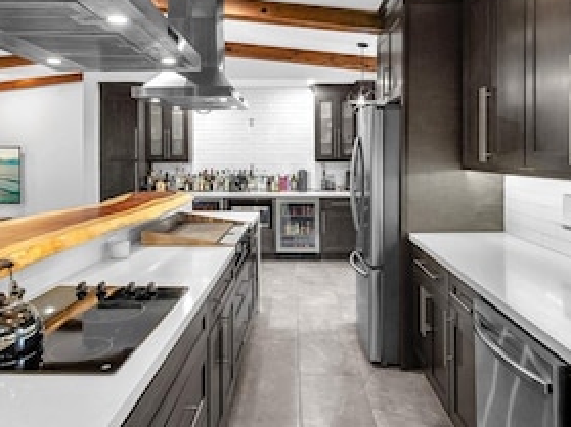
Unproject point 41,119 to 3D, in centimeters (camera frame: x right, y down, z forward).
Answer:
(-396, -156, 887)

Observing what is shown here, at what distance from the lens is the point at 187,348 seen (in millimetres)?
2016

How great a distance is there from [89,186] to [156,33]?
6.47m

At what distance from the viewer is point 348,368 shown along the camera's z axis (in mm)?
3845

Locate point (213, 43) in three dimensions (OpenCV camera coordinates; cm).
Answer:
(-52, -125, 391)

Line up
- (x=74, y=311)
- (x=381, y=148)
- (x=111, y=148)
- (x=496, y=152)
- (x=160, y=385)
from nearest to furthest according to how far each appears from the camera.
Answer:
(x=160, y=385), (x=74, y=311), (x=496, y=152), (x=381, y=148), (x=111, y=148)

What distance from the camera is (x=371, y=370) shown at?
3803mm

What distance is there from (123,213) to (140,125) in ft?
16.2

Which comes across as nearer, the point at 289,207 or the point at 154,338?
the point at 154,338

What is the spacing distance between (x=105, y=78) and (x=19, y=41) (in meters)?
6.03

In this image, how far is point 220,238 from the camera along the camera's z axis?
12.4ft

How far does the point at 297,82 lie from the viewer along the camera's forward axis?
825cm

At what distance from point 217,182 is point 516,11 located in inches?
235

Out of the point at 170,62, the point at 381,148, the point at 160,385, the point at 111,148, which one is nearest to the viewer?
the point at 160,385

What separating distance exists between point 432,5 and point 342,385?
2.63 m

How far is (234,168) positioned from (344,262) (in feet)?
7.41

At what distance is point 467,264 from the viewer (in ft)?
9.10

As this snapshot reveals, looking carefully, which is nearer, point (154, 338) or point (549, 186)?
point (154, 338)

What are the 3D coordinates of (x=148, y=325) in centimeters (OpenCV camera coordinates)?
(-45, 36, 183)

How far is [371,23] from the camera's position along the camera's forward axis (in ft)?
15.3

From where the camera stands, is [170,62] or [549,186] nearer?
[170,62]

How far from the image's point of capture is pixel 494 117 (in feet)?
10.1

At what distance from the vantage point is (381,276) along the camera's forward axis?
3859 millimetres
